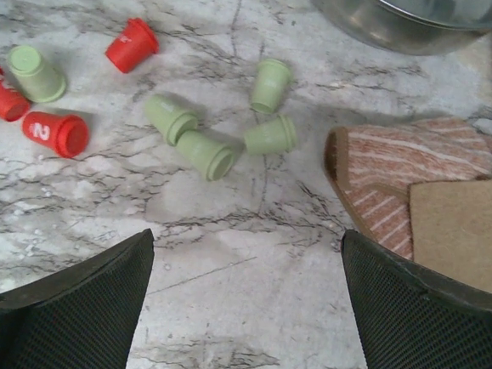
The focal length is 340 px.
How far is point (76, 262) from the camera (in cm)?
26.9
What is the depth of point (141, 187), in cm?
29.1
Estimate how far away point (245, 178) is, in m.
0.306
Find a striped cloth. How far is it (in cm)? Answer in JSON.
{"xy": [372, 162], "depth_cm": 26.3}
